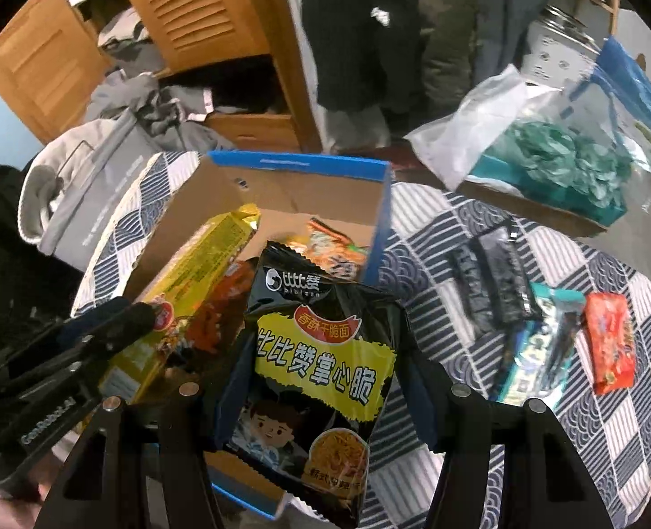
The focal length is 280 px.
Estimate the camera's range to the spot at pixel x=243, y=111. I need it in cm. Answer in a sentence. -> I'd say 83.9 centimeters.
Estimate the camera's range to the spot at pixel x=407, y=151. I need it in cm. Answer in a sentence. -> I'd say 70.6 centimeters.
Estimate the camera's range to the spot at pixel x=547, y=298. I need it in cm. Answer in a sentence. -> I'd say 20.8 centimeters.
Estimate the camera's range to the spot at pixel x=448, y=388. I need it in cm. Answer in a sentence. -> I'd say 7.3 centimeters.
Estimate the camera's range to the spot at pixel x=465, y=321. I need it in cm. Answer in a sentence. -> I'd say 25.9 centimeters.
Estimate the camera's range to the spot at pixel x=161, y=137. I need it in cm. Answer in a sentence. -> I'd say 70.5 centimeters.
